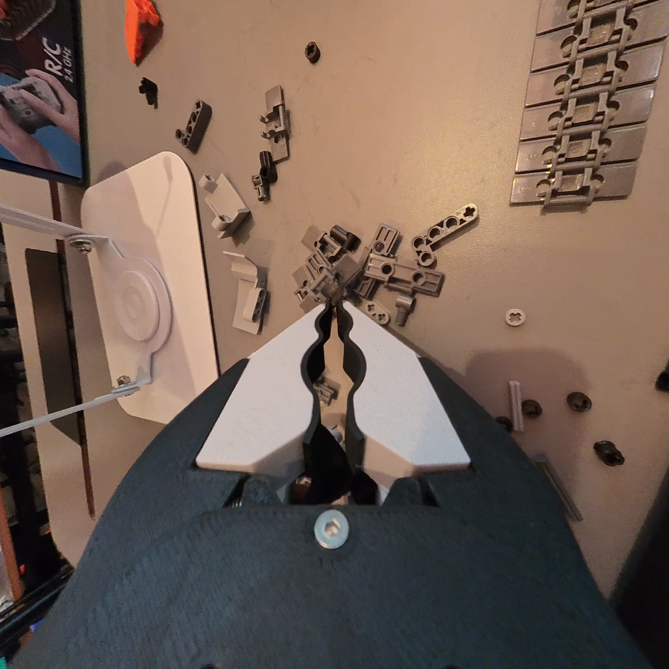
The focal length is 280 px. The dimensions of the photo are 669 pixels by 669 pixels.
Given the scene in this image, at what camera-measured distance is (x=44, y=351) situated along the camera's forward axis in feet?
1.273

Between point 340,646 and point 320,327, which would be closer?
point 340,646

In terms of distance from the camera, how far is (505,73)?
0.116 meters

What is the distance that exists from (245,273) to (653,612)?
0.817ft

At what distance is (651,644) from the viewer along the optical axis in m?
0.111

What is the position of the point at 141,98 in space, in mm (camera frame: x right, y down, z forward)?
(-149, -183, 217)

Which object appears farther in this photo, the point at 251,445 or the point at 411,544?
the point at 251,445

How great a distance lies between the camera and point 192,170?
20.5 cm

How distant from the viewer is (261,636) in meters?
0.038

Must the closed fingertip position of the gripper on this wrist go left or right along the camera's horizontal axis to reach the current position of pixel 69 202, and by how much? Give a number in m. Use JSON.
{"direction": "left", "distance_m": 0.276}

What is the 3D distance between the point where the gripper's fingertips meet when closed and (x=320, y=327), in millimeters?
38

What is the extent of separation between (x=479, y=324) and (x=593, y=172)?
70 mm

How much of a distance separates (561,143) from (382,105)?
0.268 ft

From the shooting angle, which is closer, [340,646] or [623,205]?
[340,646]

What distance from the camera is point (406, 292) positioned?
147 millimetres

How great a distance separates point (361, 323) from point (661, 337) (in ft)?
0.375

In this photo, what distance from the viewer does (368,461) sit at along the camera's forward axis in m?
0.070

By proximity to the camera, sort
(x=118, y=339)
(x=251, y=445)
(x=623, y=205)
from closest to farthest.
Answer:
(x=251, y=445)
(x=623, y=205)
(x=118, y=339)

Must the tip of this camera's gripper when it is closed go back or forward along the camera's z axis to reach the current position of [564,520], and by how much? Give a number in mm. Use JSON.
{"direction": "back", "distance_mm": 98}

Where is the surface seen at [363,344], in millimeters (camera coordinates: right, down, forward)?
(11, 3, 102)

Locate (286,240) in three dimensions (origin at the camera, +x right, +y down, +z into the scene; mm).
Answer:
(-30, -59, 178)

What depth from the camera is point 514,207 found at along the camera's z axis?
12.2 centimetres

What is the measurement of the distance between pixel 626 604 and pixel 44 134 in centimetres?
47.9

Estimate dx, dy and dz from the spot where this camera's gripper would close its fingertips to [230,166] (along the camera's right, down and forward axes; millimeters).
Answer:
(-70, -98, 37)

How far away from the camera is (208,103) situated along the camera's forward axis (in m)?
0.189

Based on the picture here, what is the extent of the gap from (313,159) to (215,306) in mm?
126

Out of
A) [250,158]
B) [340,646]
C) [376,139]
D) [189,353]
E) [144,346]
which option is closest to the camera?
[340,646]
